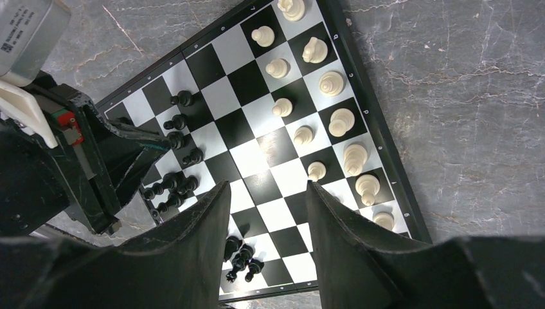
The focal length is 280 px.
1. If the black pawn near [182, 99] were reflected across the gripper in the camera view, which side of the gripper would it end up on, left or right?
Right.
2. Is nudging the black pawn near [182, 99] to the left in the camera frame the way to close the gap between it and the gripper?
No.
